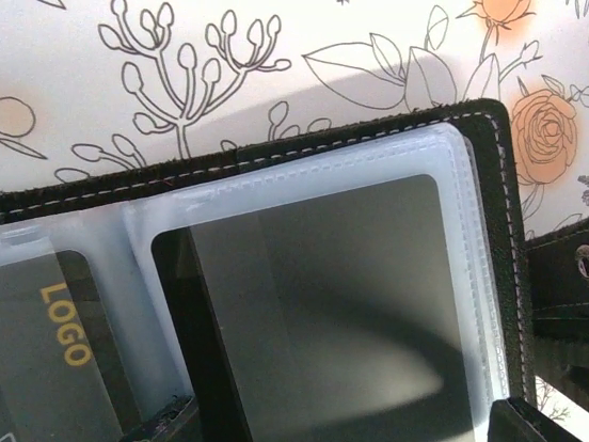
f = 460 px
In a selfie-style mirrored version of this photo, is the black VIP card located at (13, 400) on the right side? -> yes
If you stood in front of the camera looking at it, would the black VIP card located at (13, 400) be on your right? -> yes
